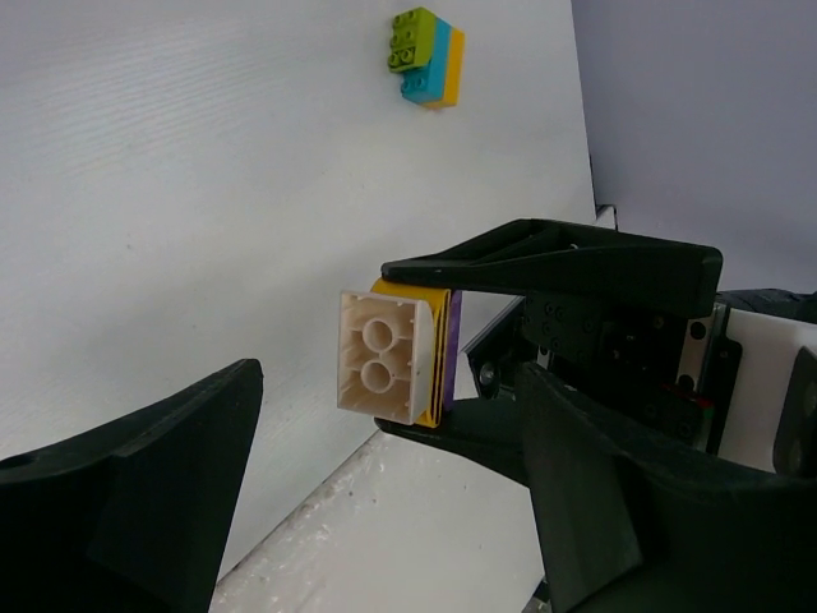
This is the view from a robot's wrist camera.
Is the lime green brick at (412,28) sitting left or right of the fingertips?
Right.
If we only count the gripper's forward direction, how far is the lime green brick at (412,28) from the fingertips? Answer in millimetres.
Roughly 358 millimetres.
